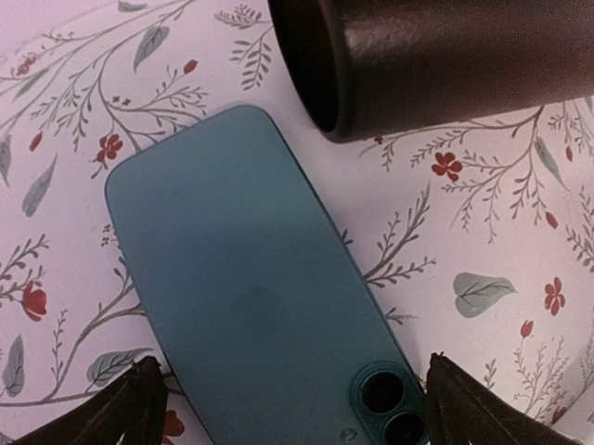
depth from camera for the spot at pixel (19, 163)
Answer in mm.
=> I'd say 115 mm.
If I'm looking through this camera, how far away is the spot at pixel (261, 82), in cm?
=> Its depth is about 12.9 cm.
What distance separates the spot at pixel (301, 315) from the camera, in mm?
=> Maybe 100 mm.
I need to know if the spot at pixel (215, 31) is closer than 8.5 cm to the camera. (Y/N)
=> N
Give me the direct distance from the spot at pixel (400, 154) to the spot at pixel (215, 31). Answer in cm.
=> That's roughly 10.8 cm.
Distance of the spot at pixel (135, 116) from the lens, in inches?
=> Somewhere near 4.8 in.
